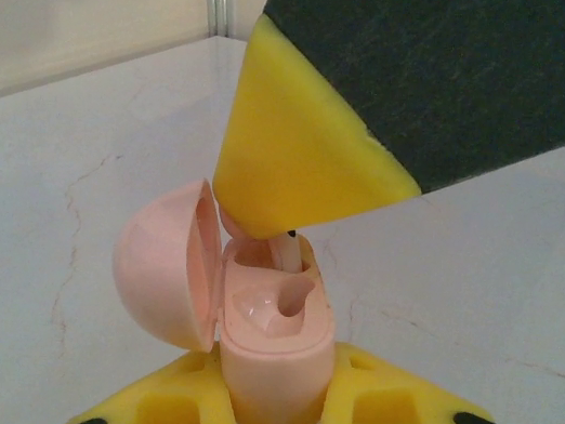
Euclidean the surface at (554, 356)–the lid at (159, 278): 23.4 centimeters
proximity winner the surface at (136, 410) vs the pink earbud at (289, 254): The surface at (136, 410)
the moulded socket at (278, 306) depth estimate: 8.4 centimeters
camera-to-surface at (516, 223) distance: 31.9 centimeters
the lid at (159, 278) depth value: 6.5 centimeters
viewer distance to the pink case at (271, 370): 6.6 centimeters
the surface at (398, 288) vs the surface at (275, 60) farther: The surface at (398, 288)
